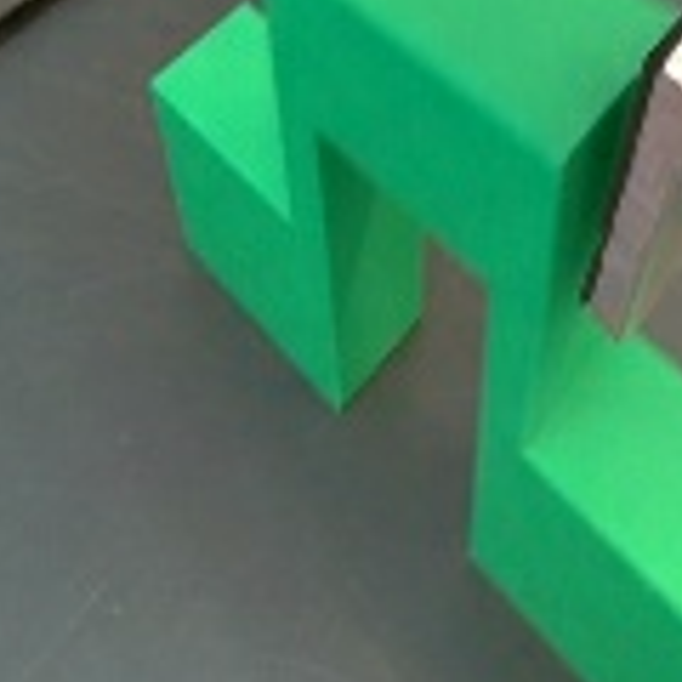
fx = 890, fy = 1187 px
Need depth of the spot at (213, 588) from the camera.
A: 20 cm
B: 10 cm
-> A
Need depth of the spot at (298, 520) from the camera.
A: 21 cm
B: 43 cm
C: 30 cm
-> A
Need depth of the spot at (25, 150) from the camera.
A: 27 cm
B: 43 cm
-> A
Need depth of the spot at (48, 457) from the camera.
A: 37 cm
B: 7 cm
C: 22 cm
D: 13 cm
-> C
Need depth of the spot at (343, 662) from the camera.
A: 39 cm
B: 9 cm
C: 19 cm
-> C
